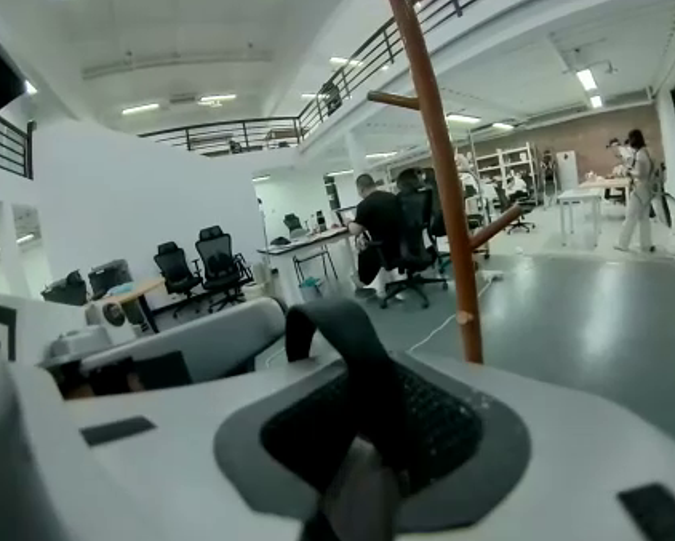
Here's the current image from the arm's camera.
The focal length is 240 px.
> What's the distance from my viewpoint to the spot at (509, 340)?
~4.6 feet
> Quick one: depth of the spot at (575, 231)?
~9.9 feet
> Which lies at the greater depth: the spot at (237, 50) or the spot at (522, 34)?
the spot at (237, 50)
> How far off is the spot at (472, 109) from whoever took this picture?
~13.2 feet
> At what distance from the camera does the spot at (562, 295) appear?
~5.2 feet
> Give the depth of the spot at (346, 103) relative to the camera.
~12.7 feet
> Tell me how far it is between the spot at (237, 50) and the spot at (472, 109).
~21.8 feet
